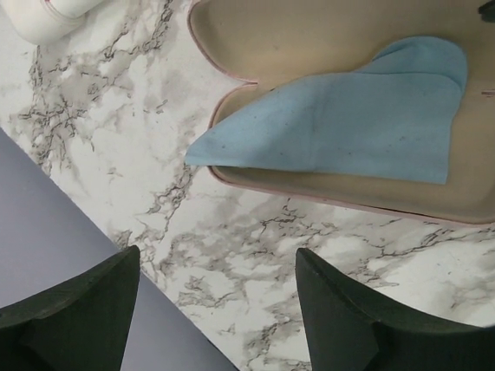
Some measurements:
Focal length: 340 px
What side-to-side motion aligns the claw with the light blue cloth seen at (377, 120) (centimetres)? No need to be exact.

8 centimetres to the right, more or less.

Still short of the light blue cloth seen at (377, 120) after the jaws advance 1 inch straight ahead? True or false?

true

